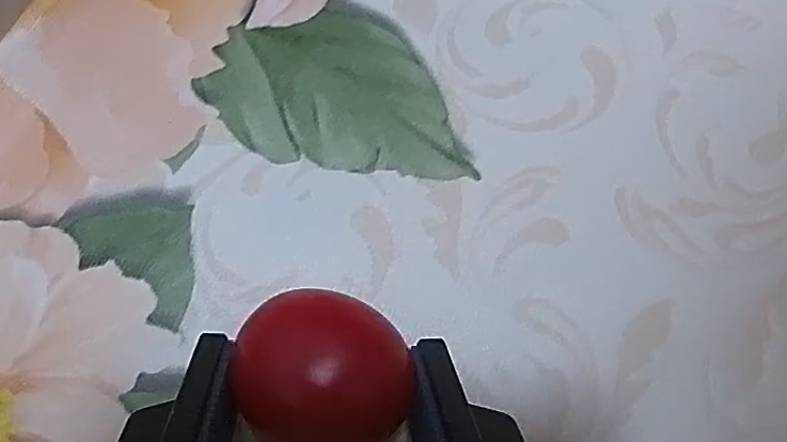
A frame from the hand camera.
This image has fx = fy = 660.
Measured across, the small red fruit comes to 0.03 meters.
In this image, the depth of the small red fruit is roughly 0.10 meters.
